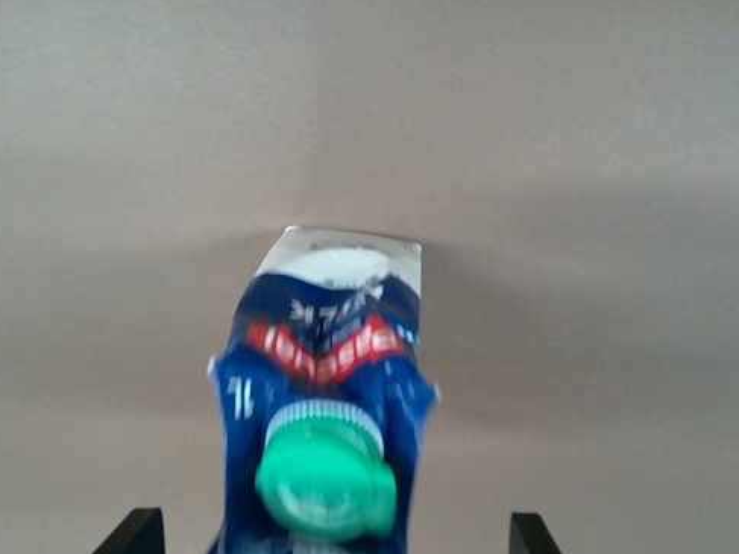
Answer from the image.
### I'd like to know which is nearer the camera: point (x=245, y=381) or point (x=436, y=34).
Point (x=245, y=381) is the nearer one.

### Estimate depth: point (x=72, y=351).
Estimated at 0.353 m.

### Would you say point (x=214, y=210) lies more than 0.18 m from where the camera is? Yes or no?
yes

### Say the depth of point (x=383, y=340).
Its depth is about 0.177 m.

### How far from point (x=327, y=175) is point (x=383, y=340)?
That's roughly 0.163 m.

